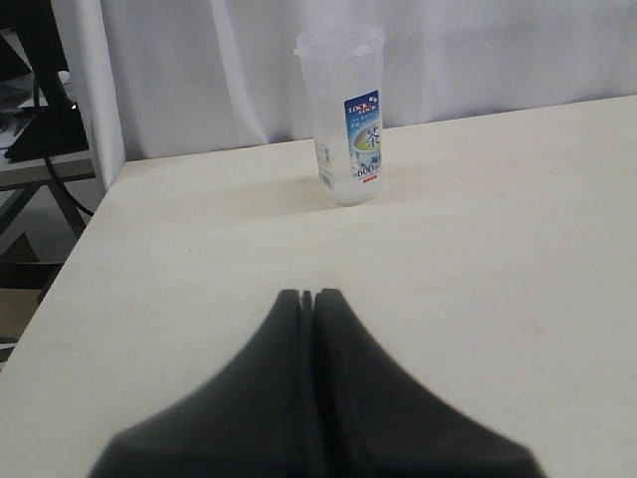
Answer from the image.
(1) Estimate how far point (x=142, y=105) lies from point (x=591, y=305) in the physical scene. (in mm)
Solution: around 548 mm
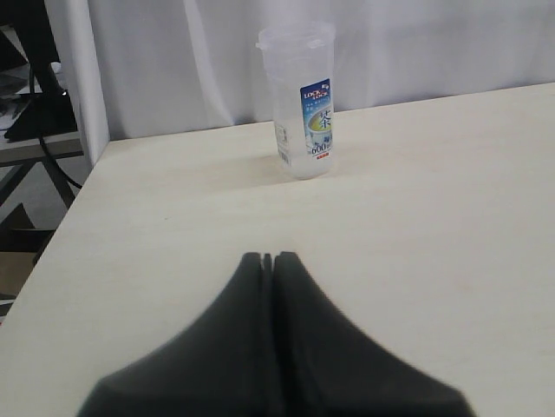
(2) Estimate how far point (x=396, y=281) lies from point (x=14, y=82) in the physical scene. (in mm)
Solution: around 929 mm
